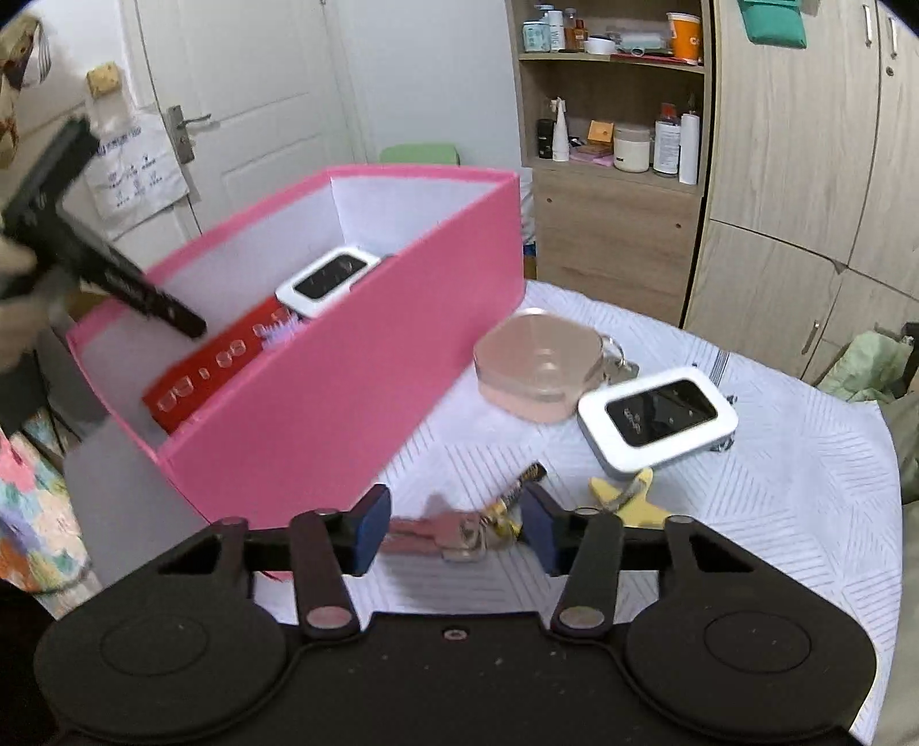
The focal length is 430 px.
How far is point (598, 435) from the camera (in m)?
0.237
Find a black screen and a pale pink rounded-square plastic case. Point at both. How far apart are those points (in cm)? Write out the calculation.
Black screen: pixel (658, 422), depth ≈ 23.7 cm
Pale pink rounded-square plastic case: pixel (537, 368), depth ≈ 26.0 cm
Gap in the image plane ≈ 7.9 cm
Depth gap = 26.0 − 23.7 = 2.3 cm
Distance = √(gap in the image plane² + depth gap²) = √(7.9² + 2.3²) = 8.2 cm
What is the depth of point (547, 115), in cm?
99.3
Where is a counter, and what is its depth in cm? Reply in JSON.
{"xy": [804, 517], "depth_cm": 18.4}
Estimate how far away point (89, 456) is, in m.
0.283
